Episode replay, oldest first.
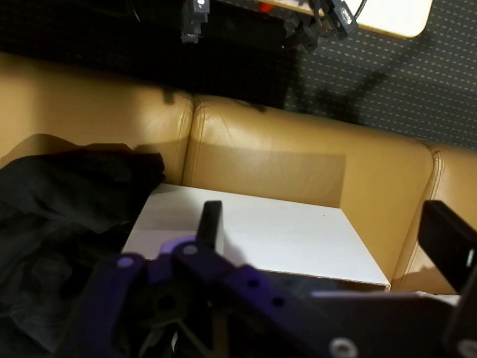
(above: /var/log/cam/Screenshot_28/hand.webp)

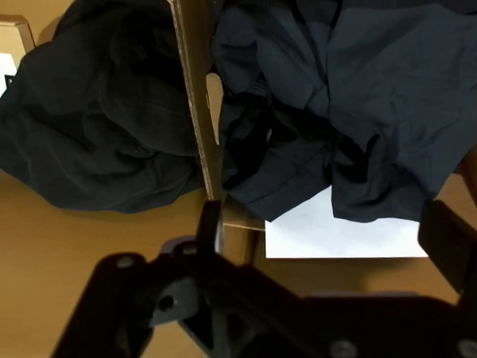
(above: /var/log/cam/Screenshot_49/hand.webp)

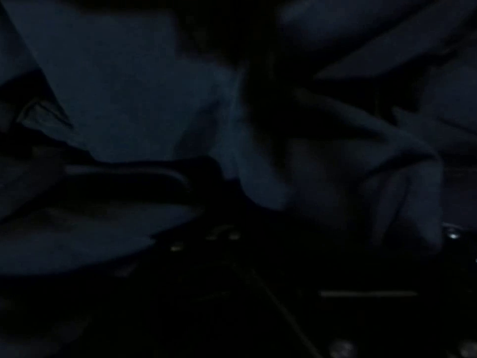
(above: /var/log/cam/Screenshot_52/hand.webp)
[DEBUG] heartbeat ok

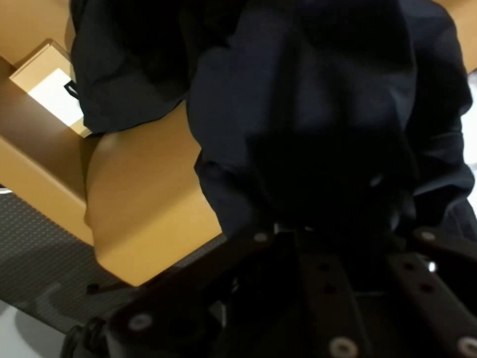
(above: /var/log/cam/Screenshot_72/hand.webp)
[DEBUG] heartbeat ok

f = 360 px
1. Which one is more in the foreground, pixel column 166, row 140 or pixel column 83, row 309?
pixel column 166, row 140
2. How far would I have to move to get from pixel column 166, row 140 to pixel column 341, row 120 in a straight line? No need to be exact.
approximately 72 centimetres
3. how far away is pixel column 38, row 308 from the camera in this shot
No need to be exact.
approximately 202 centimetres
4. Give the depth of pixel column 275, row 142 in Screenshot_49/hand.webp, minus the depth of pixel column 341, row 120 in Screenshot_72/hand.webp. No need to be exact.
28 centimetres
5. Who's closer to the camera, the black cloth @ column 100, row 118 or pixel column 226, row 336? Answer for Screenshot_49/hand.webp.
pixel column 226, row 336
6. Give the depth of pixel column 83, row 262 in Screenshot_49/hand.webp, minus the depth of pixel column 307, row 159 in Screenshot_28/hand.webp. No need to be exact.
-29 centimetres
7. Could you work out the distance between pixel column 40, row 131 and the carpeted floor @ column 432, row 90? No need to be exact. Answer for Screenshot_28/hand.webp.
approximately 124 centimetres
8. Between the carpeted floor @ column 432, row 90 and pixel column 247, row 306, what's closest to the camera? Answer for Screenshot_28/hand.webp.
pixel column 247, row 306
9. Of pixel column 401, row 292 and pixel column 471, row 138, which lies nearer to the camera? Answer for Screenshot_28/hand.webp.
pixel column 401, row 292
